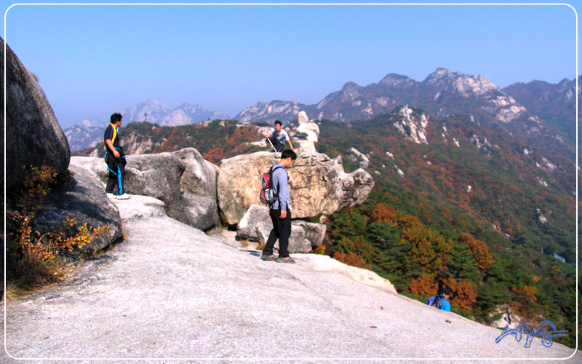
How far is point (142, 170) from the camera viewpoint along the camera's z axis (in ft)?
28.7

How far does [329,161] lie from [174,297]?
10.4 meters

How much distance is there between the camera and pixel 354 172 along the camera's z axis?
44.7 feet

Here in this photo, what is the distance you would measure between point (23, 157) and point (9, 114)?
564 mm

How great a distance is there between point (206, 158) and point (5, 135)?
60.1 m

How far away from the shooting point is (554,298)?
21.0m

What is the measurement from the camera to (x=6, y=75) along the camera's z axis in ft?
11.5

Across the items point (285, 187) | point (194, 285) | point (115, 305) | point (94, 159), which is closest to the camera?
point (115, 305)

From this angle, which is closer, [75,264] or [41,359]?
[41,359]

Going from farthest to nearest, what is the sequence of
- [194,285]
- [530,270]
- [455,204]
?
[455,204]
[530,270]
[194,285]

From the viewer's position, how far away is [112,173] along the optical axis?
7.40 metres

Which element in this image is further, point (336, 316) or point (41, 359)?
point (336, 316)

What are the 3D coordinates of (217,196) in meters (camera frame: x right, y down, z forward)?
(-2.79, 0.54, 11.50)

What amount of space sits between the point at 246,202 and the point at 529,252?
178ft

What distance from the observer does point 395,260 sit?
16781 millimetres

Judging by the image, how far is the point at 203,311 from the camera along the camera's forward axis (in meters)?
3.08

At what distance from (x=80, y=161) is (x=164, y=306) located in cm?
783

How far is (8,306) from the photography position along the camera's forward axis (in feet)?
9.32

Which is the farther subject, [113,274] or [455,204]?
[455,204]

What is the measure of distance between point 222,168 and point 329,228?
5.75m

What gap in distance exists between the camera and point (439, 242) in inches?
757

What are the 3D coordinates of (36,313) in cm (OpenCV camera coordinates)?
(-235, 121, 281)

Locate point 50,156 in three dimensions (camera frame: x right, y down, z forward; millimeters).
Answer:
(-3493, -375, 4426)
